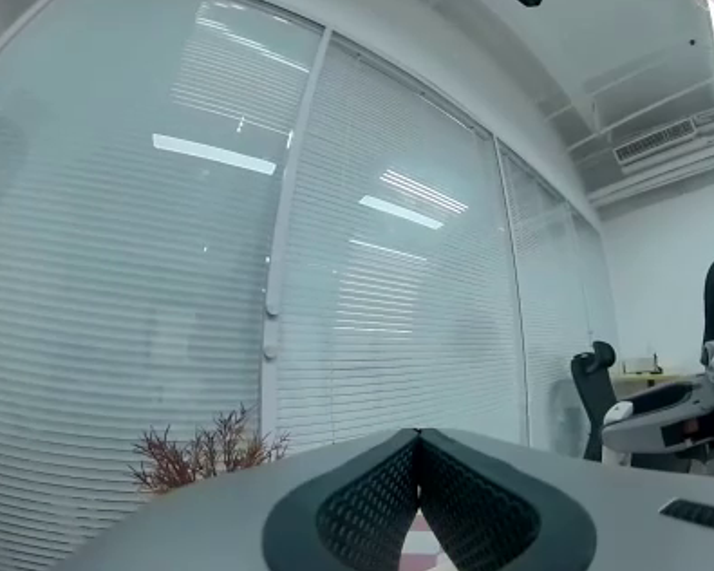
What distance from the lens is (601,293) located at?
1.95 m

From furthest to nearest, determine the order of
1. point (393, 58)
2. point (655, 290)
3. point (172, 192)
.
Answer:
point (655, 290) → point (393, 58) → point (172, 192)

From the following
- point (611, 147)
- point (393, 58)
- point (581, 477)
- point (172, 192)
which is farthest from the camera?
point (611, 147)

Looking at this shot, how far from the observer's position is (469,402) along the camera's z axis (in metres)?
0.87

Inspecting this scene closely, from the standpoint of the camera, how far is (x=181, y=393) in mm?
522

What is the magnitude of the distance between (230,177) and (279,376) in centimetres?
50.3

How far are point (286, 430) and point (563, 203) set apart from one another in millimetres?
2518

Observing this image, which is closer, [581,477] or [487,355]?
[581,477]

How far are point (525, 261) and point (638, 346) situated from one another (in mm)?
2317

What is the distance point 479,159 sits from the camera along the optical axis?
1277 millimetres

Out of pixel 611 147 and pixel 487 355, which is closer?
pixel 487 355

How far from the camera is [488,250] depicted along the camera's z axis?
1117 mm

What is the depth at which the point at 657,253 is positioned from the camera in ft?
6.27

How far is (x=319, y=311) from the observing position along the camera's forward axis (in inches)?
27.62

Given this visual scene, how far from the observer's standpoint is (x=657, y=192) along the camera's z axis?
1.96 meters

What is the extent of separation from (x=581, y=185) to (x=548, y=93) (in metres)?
1.10

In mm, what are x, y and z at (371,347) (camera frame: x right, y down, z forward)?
(37, 173, 745)

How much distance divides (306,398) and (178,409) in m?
0.28

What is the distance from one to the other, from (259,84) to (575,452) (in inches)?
96.43

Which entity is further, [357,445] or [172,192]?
[172,192]

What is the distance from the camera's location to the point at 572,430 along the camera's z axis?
4.010 feet

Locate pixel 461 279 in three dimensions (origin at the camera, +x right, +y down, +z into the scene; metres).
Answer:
(0.397, -0.027, 0.986)

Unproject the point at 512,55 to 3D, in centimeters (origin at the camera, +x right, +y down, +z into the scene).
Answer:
(127.3, -212.2, 178.4)
